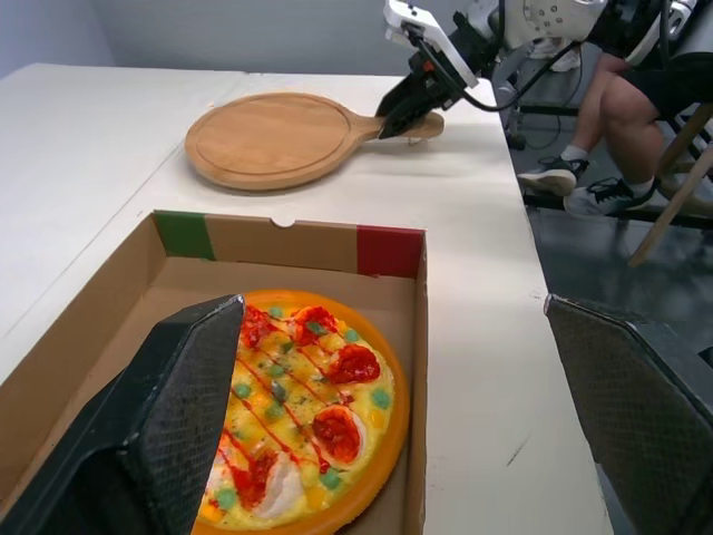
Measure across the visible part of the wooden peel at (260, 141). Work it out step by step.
Physical span: about 20.9 cm
Edge pixels: (186, 150), (380, 129)
Span in the image = sqrt((380 - 186)^2 + (150 - 129)^2) = 195 px
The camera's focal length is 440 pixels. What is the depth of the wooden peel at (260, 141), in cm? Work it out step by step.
Depth = focal length * physical span / span in the image = 440 * 20.9 / 195 = 47.2 cm
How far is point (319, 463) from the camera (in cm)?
22.2
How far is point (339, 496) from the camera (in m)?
0.213
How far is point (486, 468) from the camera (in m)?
0.241
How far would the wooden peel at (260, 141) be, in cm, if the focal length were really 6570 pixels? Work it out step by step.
Depth = focal length * physical span / span in the image = 6570 * 20.9 / 195 = 704.2 cm
